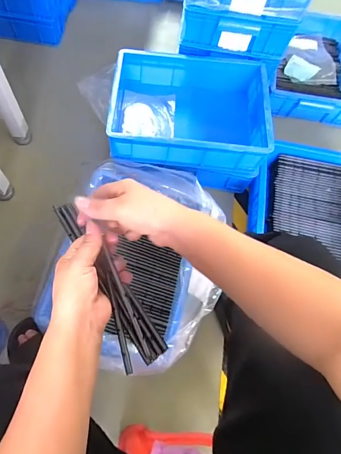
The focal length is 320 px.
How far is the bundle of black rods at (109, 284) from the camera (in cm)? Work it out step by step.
Opposite edges: (74, 205), (145, 363)
Physical size: about 20.9 cm
Size in pixels = sqrt((145 - 74)^2 + (363 - 205)^2) = 173 px
Depth = focal length * physical size / size in pixels = 320 * 20.9 / 173 = 38.7 cm
